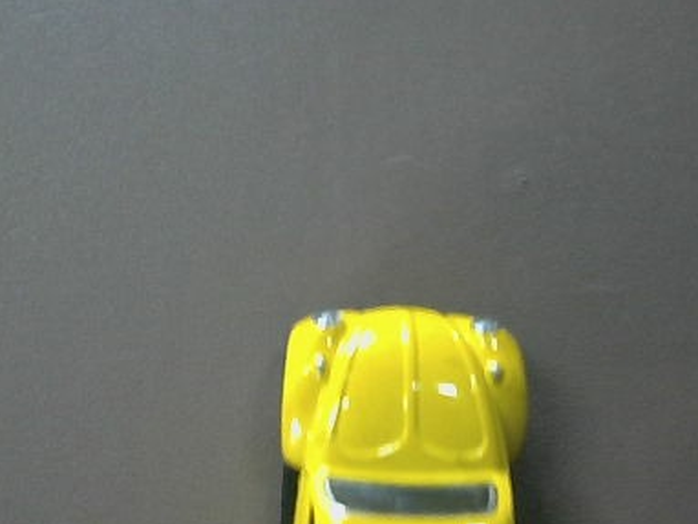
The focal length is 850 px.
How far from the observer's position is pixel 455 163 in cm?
20.3

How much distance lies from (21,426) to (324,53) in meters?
0.111

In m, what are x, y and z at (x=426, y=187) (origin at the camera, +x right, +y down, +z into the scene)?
(0.018, -0.018, 0.202)

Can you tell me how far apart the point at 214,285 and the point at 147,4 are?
2.87 inches

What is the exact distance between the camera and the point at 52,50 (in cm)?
20.6

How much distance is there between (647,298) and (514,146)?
4.8 centimetres

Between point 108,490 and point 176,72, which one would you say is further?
point 176,72

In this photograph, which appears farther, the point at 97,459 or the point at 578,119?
the point at 578,119

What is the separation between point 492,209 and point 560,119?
0.095 ft

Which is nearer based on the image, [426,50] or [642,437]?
[642,437]

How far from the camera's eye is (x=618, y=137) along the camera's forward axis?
207mm

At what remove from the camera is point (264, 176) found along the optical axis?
20.1cm

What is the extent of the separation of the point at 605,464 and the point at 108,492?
0.109m

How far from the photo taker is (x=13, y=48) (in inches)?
8.11

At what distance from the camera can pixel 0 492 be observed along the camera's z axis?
0.600 feet

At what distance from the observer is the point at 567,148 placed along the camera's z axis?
0.205 metres

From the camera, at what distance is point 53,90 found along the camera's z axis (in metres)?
0.204

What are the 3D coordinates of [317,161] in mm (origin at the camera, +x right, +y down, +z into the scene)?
(-8, -24, 202)

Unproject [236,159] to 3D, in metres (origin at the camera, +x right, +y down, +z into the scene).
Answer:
(-0.027, -0.024, 0.202)

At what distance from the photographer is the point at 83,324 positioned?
0.191 m

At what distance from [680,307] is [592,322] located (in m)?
0.021
